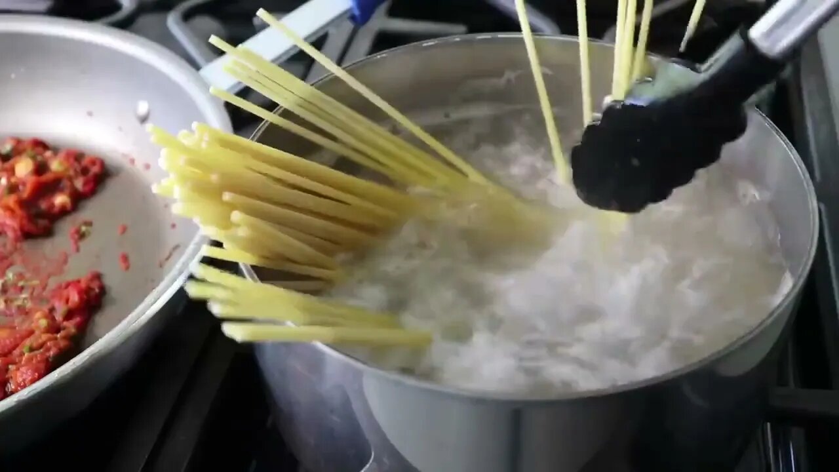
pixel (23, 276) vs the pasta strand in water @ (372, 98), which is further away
pixel (23, 276)

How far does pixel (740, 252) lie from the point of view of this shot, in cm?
about 54.3 cm

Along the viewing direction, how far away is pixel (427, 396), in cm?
about 40.8 cm

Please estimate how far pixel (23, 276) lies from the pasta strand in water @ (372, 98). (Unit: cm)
about 21.8 cm

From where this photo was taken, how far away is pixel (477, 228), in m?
about 0.556 m

